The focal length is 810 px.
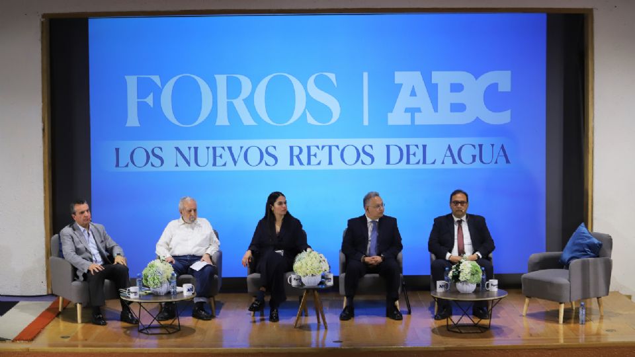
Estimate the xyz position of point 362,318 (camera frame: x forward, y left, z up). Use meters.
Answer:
(6.90, -0.38, -1.19)

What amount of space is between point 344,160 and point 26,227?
3176mm

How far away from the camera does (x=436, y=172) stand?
26.2ft

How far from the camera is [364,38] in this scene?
7.91 meters

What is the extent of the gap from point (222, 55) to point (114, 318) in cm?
274

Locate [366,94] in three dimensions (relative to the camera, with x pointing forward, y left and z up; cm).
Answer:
(795, -48, 82)

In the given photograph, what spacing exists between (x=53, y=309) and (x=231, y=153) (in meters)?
2.20

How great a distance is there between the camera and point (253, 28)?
793cm

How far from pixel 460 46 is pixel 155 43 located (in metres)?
2.99

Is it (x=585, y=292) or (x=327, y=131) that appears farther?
(x=327, y=131)

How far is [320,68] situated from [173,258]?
236cm

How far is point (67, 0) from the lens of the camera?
25.6 feet

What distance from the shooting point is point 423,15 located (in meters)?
7.92

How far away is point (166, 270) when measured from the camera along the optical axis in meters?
6.36

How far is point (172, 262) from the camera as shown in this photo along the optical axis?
709 centimetres

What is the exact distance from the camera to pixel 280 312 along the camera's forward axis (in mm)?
7141

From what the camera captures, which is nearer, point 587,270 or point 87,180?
point 587,270

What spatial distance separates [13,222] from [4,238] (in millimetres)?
183

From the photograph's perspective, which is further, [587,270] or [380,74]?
[380,74]

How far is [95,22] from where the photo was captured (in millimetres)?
7918

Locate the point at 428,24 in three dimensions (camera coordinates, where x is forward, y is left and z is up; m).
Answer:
(7.92, -1.09, 1.51)
